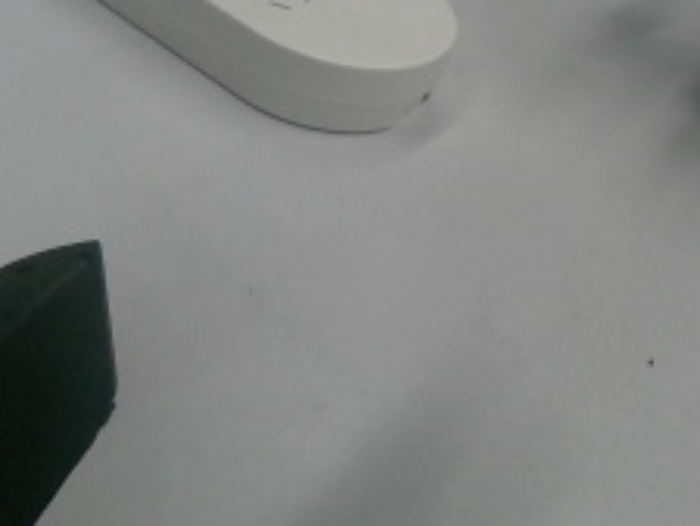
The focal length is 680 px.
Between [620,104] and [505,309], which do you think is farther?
[620,104]

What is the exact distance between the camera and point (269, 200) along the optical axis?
21.7cm

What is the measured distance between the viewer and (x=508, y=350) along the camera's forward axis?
0.668 ft

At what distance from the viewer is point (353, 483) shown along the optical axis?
0.166 meters

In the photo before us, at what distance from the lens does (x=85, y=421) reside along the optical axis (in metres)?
0.082

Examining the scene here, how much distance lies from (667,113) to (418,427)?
0.228 m

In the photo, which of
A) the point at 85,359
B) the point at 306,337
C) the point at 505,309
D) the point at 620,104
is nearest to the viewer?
the point at 85,359

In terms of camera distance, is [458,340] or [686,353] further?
[686,353]

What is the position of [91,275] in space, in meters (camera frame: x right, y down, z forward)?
(-0.031, 0.001, 0.082)

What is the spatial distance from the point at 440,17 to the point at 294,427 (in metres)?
0.171

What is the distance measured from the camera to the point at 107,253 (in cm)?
18.9

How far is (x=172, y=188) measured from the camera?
210 millimetres

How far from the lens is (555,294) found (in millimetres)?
223

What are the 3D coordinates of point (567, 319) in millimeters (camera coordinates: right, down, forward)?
(71, 18, 218)

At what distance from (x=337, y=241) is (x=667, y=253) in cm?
13.0

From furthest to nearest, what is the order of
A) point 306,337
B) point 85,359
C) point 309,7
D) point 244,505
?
1. point 309,7
2. point 306,337
3. point 244,505
4. point 85,359

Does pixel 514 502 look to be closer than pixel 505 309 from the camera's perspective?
Yes

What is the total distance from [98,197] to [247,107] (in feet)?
0.223

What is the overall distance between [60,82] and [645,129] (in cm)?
24.9

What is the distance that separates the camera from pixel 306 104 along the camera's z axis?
0.768 ft

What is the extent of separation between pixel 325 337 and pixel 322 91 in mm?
89

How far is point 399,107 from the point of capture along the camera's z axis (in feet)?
0.809

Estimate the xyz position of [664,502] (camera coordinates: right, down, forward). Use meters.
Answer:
(0.085, 0.065, 0.184)
